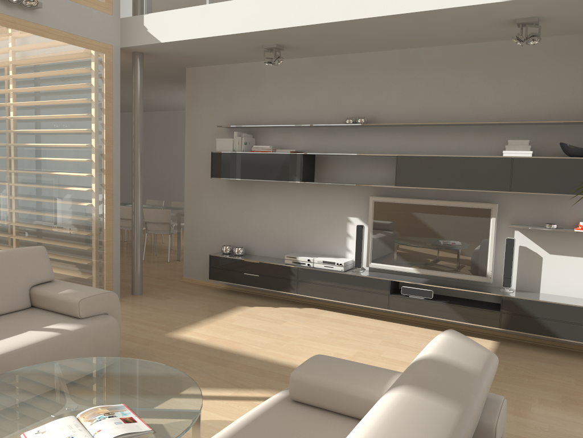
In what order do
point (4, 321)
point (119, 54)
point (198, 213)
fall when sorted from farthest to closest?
point (198, 213) → point (119, 54) → point (4, 321)

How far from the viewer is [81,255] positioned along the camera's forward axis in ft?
16.7

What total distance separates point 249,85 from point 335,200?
172 centimetres

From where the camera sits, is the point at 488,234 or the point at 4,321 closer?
the point at 4,321

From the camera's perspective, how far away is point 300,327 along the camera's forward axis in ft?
15.8

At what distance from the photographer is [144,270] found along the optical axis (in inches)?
280

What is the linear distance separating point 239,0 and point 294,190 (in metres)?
2.05

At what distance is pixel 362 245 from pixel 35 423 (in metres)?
3.60

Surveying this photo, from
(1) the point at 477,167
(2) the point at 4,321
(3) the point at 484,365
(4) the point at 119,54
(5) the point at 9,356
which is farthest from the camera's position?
(4) the point at 119,54

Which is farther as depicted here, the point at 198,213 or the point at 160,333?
the point at 198,213

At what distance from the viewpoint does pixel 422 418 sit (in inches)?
54.6

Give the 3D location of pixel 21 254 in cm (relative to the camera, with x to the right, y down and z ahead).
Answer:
(-196, 26, 368)

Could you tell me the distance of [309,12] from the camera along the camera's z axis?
167 inches

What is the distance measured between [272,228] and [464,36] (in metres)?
2.83

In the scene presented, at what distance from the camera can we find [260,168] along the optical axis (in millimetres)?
5524

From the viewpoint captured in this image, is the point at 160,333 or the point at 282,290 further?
the point at 282,290

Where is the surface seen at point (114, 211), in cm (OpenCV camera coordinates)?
(-190, -8, 543)

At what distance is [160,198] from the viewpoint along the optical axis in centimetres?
1175

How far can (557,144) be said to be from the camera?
4.39 meters

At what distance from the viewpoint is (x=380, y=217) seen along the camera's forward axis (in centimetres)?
512

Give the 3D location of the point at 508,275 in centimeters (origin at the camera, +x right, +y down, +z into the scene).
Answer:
(195, 50, 453)

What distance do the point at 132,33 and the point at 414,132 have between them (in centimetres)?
306

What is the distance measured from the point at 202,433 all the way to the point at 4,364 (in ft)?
3.85
